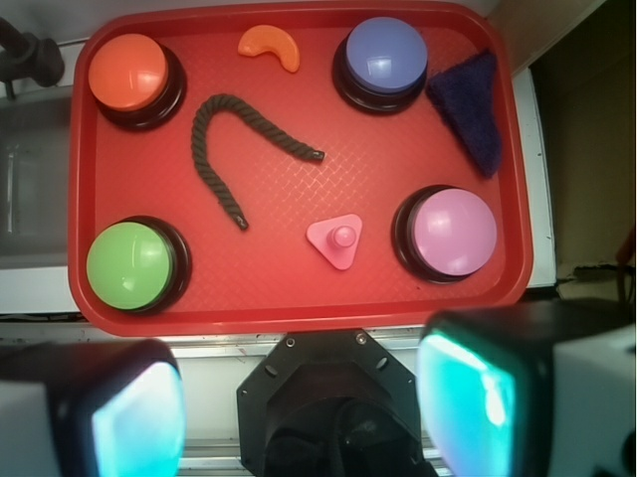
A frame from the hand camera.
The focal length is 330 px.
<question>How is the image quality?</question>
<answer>The tray is fairly clear, but the gripper parts in the foreground are blurry with a bright cyan glow.</answer>
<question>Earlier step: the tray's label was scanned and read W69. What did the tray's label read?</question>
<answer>W69</answer>
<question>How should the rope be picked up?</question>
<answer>Pinch it gently around its cord and lift slowly, since it is flexible and may swing.</answer>
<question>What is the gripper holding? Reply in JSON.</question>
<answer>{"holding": null}</answer>
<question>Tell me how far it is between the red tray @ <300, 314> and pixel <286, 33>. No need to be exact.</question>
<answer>Approx. 10 inches.</answer>
